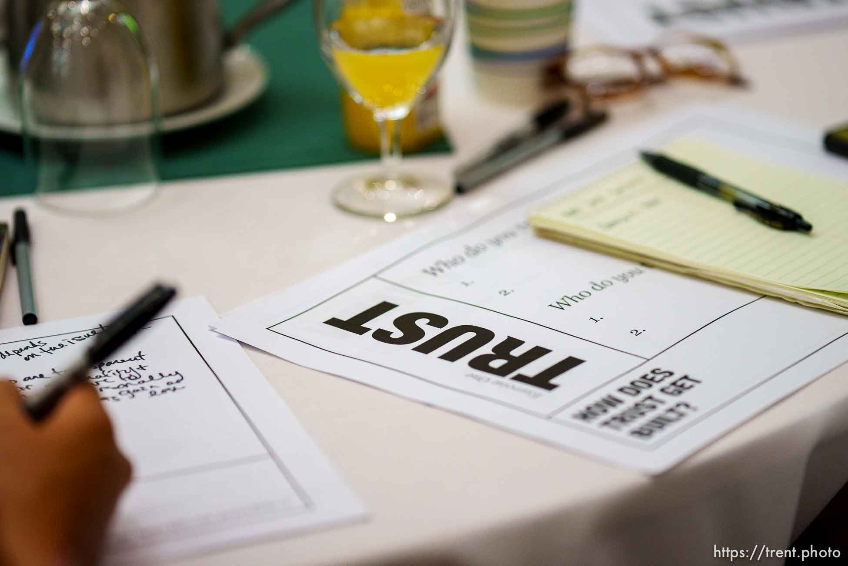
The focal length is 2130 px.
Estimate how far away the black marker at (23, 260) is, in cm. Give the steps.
Opposite edges: (18, 208), (28, 325)
Real size across the view ≈ 6.7 cm
Apparent size = √((28 - 18)² + (325 - 208)²) = 117 px
Distance from the camera = focal length · real size / apparent size = 2130 · 6.7 / 117 = 122.0 cm
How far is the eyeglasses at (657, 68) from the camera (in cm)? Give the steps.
Opposite edges: (543, 80), (738, 59)
Real size across the view ≈ 13.4 cm
Apparent size = √((738 - 543)² + (80 - 59)²) = 196 px
Distance from the camera = focal length · real size / apparent size = 2130 · 13.4 / 196 = 145.6 cm
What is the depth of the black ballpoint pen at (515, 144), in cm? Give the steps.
Opposite edges: (454, 186), (570, 99)
Real size across the view ≈ 9.2 cm
Apparent size = √((570 - 454)² + (186 - 99)²) = 145 px
Distance from the camera = focal length · real size / apparent size = 2130 · 9.2 / 145 = 135.1 cm
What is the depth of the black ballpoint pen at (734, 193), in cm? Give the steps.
Opposite edges: (638, 153), (813, 229)
Real size across the view ≈ 11.2 cm
Apparent size = √((813 - 638)² + (229 - 153)²) = 191 px
Distance from the camera = focal length · real size / apparent size = 2130 · 11.2 / 191 = 124.9 cm
